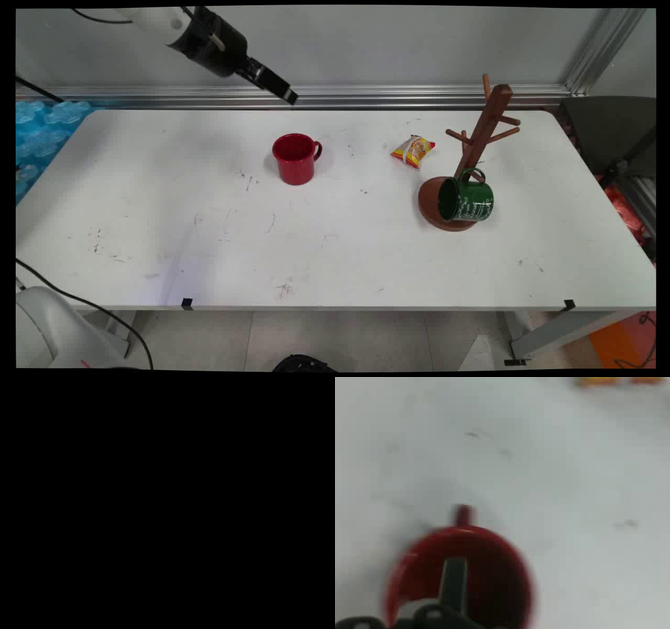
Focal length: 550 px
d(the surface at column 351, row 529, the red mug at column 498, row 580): 12 cm
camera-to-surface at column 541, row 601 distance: 44 cm
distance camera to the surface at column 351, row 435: 46 cm
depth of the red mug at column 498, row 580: 43 cm
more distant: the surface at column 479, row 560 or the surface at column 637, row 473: the surface at column 637, row 473
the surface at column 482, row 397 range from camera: 50 cm
